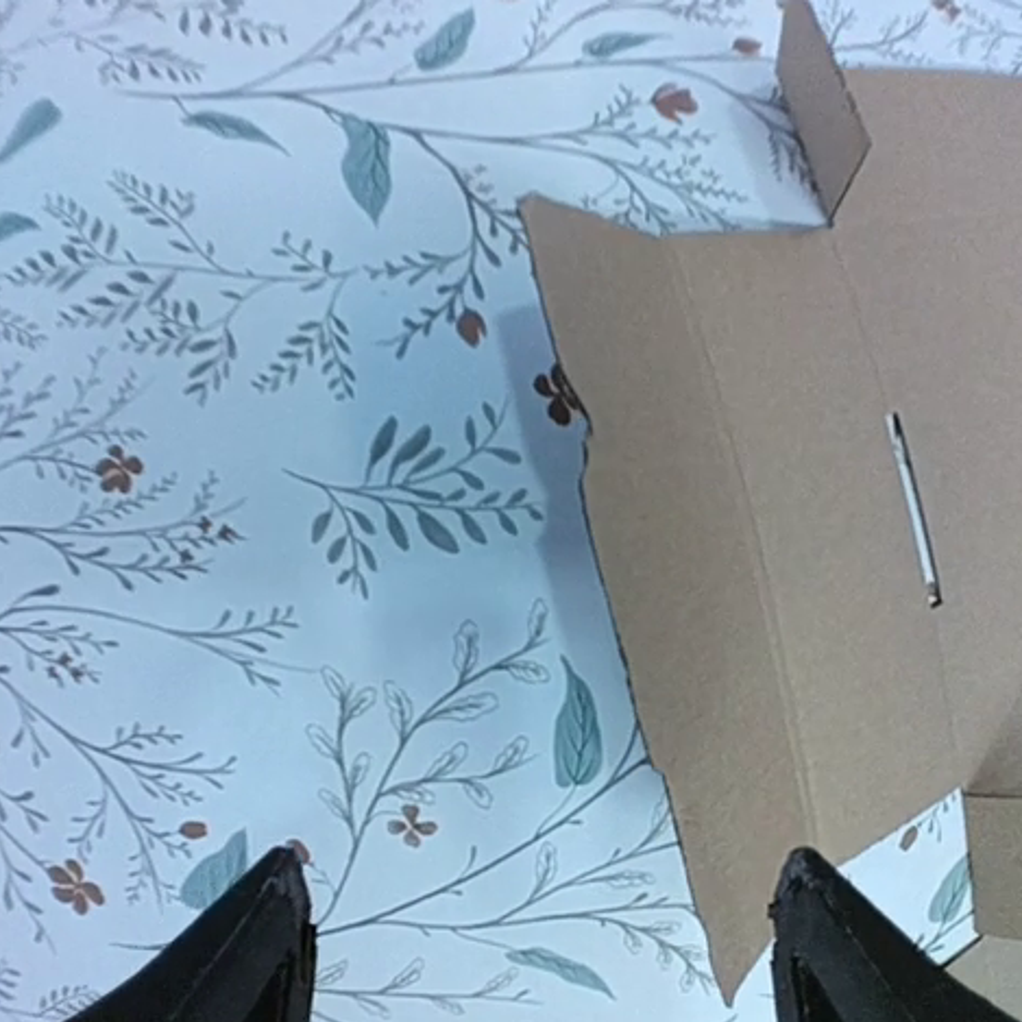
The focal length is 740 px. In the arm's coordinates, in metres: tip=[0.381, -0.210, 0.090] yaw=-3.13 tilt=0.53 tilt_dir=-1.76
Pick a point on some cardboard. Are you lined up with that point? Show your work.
Cardboard: pixel (1018, 288)
Going straight down, the gripper lands at: (500, 742)
Offset right in the image ≈ 0.180 m
Offset up in the image ≈ 0.142 m
Image right, in the arm's axes = (cos(yaw), sin(yaw)) = (cos(-3.13), sin(-3.13)) = (-1.000, -0.012)
Image up, in the arm's axes = (-sin(yaw), cos(yaw)) = (0.012, -1.000)
Move = offset right · image right + offset up · image up = 0.180 · (-1.000, -0.012) + 0.142 · (0.012, -1.000) = (-0.178, -0.144) m
New position = tip + move = (0.381, -0.210) + (-0.178, -0.144) = (0.203, -0.354) m
Length of the move = √((-0.178)² + (-0.144)²) = 0.229 m
Lined up (within 0.02 m)? 0.229 ≥ 0.02, so no
